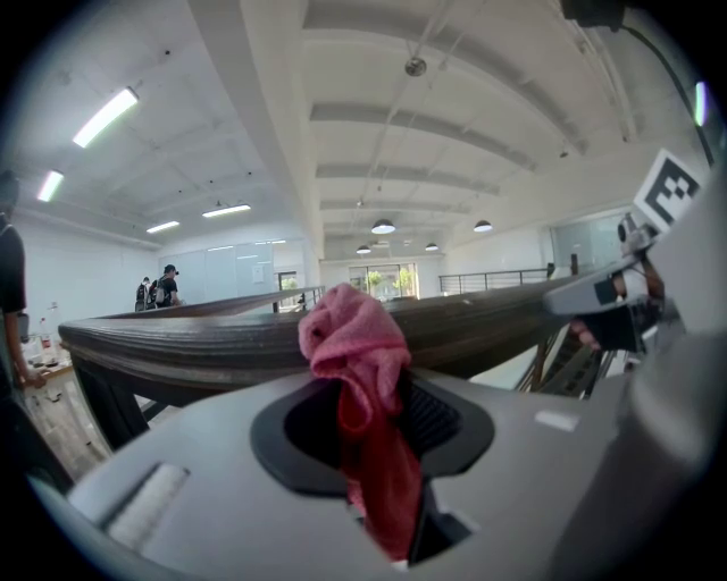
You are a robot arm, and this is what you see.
depth at the spot at (250, 152): 8.0 feet.
the spot at (368, 243) camera distance: 22.4 feet.
the spot at (353, 145) to the spot at (250, 152) straight line: 6.7 feet.
distance between the spot at (368, 243) and the spot at (325, 185): 10.4 feet.
